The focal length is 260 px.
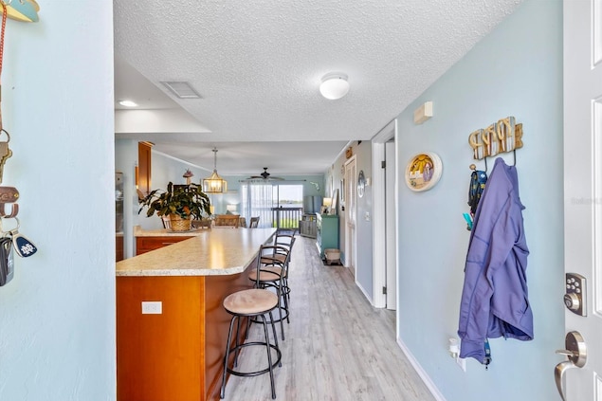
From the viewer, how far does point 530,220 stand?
1.05m

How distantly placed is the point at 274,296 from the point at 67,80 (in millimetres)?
1676

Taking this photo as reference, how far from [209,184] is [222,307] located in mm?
3487

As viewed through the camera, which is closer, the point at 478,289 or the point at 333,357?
the point at 478,289

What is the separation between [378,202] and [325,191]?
6.31m

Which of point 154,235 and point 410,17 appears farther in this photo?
point 154,235

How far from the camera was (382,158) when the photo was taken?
313 cm

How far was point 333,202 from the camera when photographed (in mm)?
6834

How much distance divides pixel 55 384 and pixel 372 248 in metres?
3.10

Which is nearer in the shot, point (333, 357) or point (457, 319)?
point (457, 319)

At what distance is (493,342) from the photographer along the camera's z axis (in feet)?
4.15

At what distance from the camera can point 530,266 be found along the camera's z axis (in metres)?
1.05

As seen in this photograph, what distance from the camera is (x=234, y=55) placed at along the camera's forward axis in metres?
1.42

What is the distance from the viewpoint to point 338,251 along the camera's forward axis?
17.9 feet

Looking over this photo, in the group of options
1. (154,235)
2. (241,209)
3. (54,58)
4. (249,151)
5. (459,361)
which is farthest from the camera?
(241,209)

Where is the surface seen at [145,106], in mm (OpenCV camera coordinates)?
(-1709, -1031, 2821)

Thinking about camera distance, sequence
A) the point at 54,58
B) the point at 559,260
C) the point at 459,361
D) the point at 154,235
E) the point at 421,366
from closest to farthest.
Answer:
1. the point at 54,58
2. the point at 559,260
3. the point at 459,361
4. the point at 421,366
5. the point at 154,235

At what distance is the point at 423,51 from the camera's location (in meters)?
1.40

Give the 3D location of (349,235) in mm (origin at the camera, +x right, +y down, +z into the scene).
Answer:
(947, 688, 4996)

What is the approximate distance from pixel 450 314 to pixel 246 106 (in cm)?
212

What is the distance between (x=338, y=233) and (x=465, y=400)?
438 cm

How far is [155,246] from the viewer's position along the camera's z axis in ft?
10.9

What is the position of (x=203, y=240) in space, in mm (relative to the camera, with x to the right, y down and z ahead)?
(-1062, 435, 2789)
